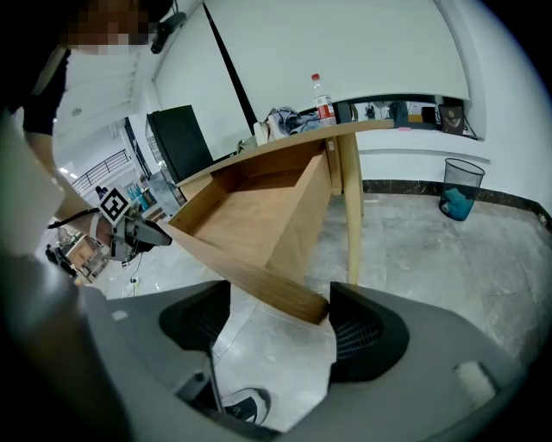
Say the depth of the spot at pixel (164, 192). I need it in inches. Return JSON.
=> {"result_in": 67.8}
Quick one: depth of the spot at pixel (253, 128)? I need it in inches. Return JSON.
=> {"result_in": 43.2}
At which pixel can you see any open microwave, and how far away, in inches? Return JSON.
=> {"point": null, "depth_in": null}
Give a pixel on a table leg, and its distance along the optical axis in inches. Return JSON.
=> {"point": [352, 207], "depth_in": 10.3}
